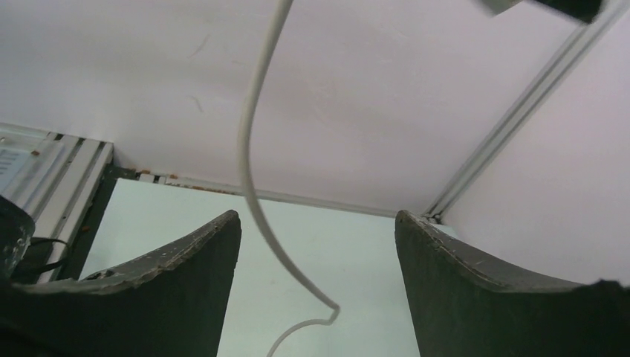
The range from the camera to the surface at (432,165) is 724 mm.
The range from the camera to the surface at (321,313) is 456 mm.
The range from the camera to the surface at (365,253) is 581 mm.
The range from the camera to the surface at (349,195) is 735 mm.
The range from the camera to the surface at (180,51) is 468 mm.
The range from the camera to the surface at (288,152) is 624 mm.
